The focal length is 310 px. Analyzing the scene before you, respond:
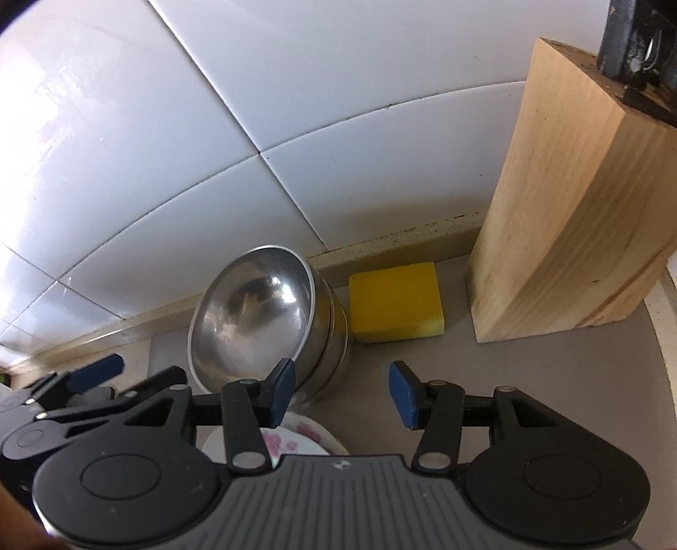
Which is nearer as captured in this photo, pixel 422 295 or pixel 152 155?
pixel 152 155

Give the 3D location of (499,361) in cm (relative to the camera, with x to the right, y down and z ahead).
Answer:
(13.5, 5.8, 23.8)

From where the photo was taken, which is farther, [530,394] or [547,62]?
[530,394]

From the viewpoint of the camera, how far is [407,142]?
194mm

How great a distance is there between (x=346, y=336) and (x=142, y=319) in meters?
0.320

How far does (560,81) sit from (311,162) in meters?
0.169

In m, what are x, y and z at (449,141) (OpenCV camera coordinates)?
(0.076, -0.106, 0.191)

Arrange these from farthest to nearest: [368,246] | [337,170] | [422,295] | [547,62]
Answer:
[368,246] > [422,295] > [337,170] > [547,62]

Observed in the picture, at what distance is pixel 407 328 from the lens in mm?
250

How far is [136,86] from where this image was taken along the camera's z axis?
0.433 ft

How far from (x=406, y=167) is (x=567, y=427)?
20.1 cm

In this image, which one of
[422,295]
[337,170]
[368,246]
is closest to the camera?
[337,170]

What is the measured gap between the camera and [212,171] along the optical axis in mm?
206

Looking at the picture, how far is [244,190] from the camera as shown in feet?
0.742

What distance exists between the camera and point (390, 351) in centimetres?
27.7

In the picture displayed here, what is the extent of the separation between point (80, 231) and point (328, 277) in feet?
0.893

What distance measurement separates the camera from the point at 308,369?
0.198 metres

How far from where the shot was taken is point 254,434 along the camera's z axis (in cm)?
6.5

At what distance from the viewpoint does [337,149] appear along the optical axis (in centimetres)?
19.9

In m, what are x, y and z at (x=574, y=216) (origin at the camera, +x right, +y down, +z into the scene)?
(0.098, -0.032, 0.102)

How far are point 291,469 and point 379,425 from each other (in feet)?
0.710

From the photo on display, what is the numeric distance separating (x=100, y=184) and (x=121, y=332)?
0.964ft

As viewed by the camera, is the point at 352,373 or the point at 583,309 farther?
the point at 352,373
